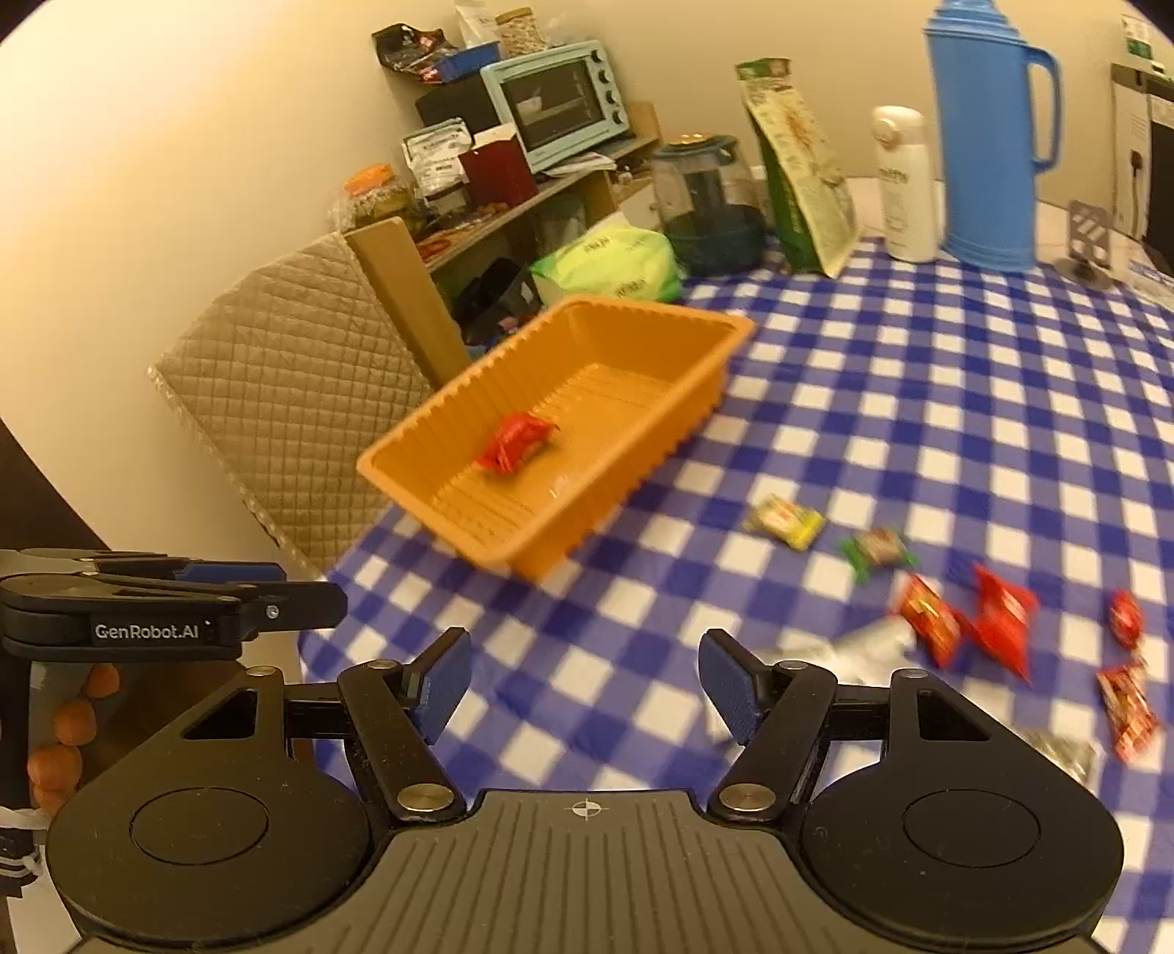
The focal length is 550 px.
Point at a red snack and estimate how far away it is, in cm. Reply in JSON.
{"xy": [519, 435], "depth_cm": 44.1}
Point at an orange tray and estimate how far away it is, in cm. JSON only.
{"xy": [625, 379], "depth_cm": 49.7}
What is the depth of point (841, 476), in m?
0.34
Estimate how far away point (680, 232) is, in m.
0.57
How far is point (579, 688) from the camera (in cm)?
30.2
